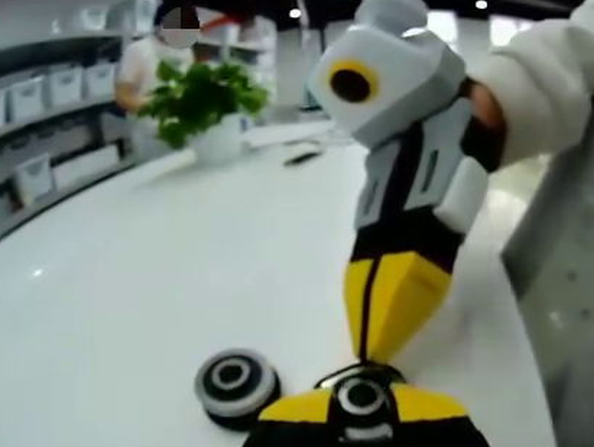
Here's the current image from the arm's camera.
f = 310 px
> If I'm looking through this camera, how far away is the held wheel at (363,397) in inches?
4.5 inches.
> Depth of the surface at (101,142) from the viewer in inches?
92.8 inches.
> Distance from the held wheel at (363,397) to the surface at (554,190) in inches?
9.0 inches.
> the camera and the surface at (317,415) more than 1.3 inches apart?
Yes.
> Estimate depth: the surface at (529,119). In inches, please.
6.0 inches.
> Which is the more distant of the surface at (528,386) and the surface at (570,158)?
The surface at (570,158).
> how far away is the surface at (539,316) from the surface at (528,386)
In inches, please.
4.2 inches.
